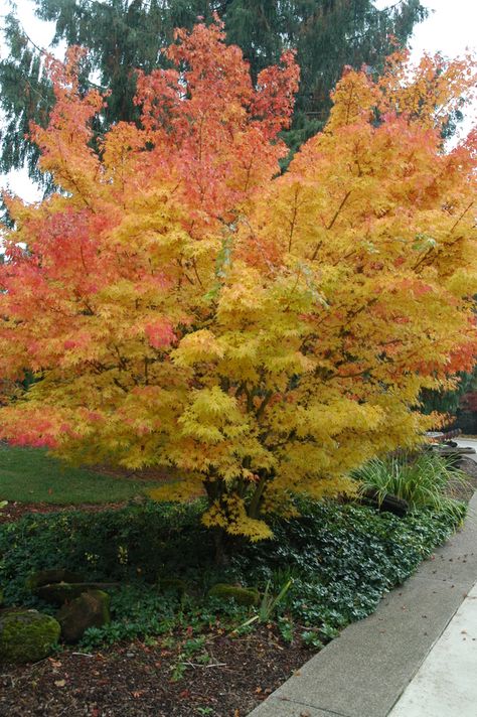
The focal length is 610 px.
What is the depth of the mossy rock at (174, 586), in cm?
555.5
